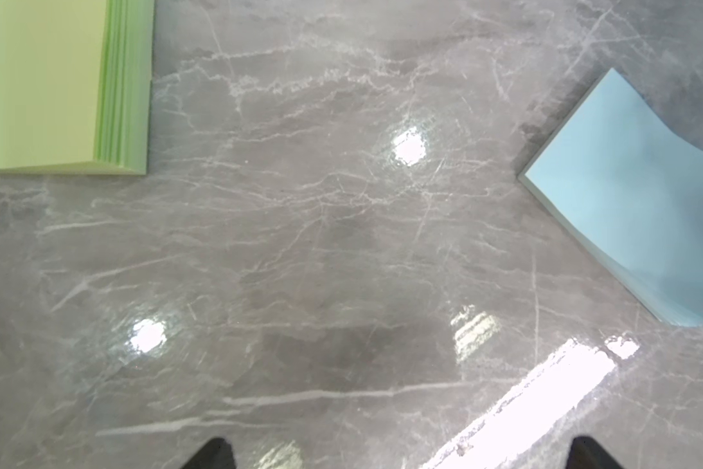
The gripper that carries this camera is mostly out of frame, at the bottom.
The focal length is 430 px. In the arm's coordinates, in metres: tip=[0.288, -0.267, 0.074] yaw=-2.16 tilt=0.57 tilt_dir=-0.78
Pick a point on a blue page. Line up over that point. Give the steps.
Blue page: pixel (637, 192)
Spot straight below the gripper: (384, 383)
Offset right in the image ≈ 0.093 m
Offset up in the image ≈ 0.064 m
Image right, in the arm's axes = (cos(yaw), sin(yaw)) = (cos(-2.16), sin(-2.16)) = (-0.556, -0.831)
Image up, in the arm's axes = (-sin(yaw), cos(yaw)) = (0.831, -0.556)
Move = offset right × image right + offset up × image up = 0.093 × (-0.556, -0.831) + 0.064 × (0.831, -0.556) = (0.001, -0.113) m
Target = tip + move = (0.288, -0.267) + (0.001, -0.113) = (0.289, -0.380) m
Distance to move = √(0.001² + (-0.113)²) = 0.113 m
Lined up before the move (within 0.02 m)? 0.113 ≥ 0.02, so no
